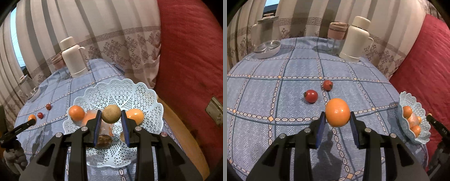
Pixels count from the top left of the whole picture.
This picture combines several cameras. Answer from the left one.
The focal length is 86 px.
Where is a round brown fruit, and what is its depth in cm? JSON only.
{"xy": [111, 113], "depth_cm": 11.0}
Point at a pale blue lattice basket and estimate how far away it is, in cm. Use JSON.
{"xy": [125, 90], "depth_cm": 23.5}
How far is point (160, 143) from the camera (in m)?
0.06
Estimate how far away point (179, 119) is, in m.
0.70
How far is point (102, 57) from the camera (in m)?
0.70
